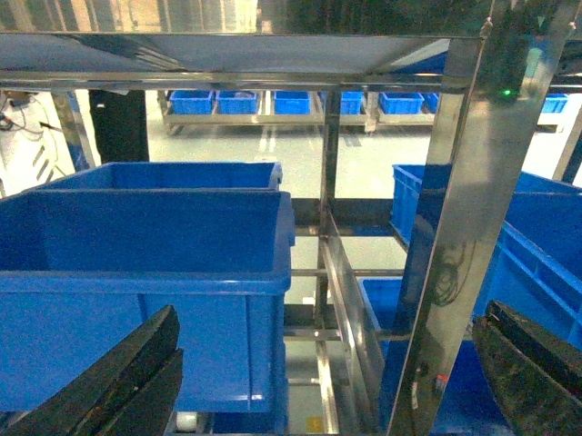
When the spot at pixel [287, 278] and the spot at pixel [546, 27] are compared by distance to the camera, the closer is the spot at pixel [546, 27].
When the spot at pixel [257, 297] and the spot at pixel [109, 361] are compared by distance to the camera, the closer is the spot at pixel [109, 361].
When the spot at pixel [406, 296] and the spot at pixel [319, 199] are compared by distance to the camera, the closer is the spot at pixel [406, 296].
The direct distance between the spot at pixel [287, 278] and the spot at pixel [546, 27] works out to 10.1 inches.
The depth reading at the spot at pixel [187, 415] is 16.3 inches.
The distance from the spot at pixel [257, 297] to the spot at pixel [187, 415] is 7.2 inches.
